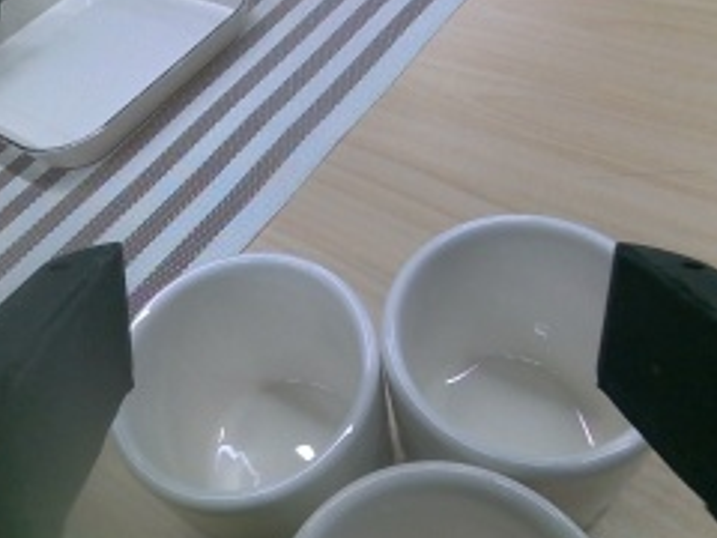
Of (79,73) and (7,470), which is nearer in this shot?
(7,470)

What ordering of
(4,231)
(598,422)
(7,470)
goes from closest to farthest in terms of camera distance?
(7,470) < (598,422) < (4,231)

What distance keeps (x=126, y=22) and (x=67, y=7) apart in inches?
2.08

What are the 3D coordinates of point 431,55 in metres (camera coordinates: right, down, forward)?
(0.035, -0.103, 0.310)

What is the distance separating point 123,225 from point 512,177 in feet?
0.53

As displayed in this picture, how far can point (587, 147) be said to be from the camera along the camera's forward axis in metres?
0.26

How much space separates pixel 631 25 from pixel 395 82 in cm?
11.2

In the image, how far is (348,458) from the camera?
0.14 m

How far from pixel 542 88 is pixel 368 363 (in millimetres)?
192

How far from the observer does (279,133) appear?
0.29m

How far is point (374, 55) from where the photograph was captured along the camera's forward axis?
0.32 meters

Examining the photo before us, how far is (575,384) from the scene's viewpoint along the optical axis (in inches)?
7.82

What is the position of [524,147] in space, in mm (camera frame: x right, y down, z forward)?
(67, -50, 268)

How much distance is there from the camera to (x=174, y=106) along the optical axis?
0.31 m

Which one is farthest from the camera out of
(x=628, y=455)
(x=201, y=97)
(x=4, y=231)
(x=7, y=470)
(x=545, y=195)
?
(x=201, y=97)

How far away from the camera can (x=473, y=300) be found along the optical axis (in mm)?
176

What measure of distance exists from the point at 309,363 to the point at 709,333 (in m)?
0.14

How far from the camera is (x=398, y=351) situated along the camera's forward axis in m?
0.14

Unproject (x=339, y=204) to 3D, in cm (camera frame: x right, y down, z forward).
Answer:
(-0.8, -2.6, 26.2)

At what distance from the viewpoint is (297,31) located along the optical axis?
0.33m

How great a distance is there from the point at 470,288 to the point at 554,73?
0.532 feet

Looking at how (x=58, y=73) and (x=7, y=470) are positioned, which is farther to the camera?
(x=58, y=73)

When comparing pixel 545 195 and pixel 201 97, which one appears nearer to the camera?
pixel 545 195
